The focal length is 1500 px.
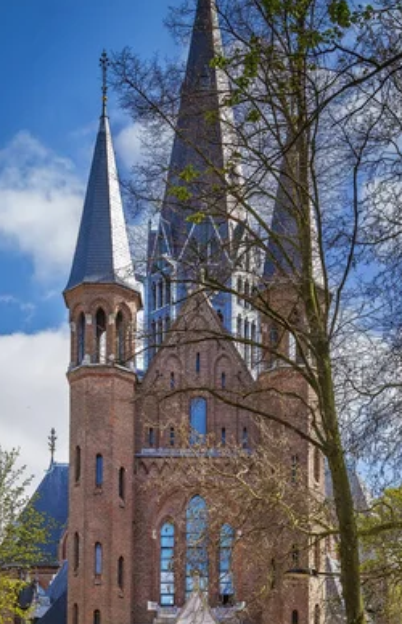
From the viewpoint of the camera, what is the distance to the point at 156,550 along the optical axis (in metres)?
54.6

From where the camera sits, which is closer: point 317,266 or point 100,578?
point 317,266

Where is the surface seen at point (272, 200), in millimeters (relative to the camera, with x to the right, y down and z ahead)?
(1014, -1582, 21272)

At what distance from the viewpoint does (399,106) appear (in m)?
16.4

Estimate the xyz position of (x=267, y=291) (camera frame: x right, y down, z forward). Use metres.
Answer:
(0.91, -0.27, 20.47)

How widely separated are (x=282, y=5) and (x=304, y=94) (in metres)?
6.31

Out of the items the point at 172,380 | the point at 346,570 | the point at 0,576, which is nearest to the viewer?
the point at 346,570

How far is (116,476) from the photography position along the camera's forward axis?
53680 mm

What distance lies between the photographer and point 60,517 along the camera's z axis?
7378 cm

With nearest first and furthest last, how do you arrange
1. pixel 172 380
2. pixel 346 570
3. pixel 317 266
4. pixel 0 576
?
pixel 346 570 < pixel 317 266 < pixel 0 576 < pixel 172 380

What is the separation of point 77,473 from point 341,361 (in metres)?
35.3

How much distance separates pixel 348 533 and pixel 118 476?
36005 mm

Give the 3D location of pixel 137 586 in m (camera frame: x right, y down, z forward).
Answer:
(-2.32, 10.00, 54.42)

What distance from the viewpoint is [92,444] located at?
53943 mm

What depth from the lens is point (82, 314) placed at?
56.0 metres

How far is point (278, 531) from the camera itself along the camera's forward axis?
20.2 metres

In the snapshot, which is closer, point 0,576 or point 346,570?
point 346,570

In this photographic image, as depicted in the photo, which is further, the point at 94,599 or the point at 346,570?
the point at 94,599

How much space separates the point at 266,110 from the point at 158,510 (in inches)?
1423

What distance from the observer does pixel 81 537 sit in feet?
175

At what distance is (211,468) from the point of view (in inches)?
908

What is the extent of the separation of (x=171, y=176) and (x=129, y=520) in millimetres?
34400

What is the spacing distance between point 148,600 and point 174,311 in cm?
1208
